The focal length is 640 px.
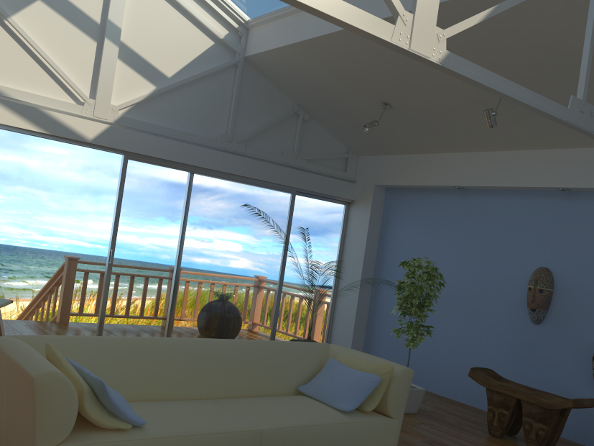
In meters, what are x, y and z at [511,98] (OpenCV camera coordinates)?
(1.08, -0.63, 3.19)

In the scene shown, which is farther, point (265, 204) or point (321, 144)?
point (321, 144)

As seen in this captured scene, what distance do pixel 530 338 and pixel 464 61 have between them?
3716 mm

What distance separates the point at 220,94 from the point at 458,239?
294cm

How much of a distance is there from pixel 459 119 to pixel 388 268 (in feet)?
7.05

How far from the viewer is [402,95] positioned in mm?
6099

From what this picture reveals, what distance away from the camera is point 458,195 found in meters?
6.81

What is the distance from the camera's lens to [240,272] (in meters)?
6.99

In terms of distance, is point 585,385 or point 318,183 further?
point 318,183

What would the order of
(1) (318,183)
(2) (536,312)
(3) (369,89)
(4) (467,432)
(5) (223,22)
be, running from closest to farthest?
1. (4) (467,432)
2. (2) (536,312)
3. (3) (369,89)
4. (5) (223,22)
5. (1) (318,183)

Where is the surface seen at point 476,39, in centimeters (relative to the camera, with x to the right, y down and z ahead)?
(137, -140, 487)

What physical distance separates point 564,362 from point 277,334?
10.5 feet

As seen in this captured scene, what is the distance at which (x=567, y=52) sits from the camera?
14.9ft

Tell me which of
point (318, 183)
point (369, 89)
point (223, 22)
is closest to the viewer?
point (369, 89)

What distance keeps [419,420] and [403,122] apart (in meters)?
2.98

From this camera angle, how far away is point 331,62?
20.1 feet

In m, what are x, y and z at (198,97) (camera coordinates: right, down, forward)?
(-1.01, -1.28, 6.61)

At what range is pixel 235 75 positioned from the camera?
22.4 ft

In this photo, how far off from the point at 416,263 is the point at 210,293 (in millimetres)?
2386

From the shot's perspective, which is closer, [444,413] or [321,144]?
[444,413]

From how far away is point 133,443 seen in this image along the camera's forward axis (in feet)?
9.85

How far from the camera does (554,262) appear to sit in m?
5.81

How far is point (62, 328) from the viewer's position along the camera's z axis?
7529 millimetres
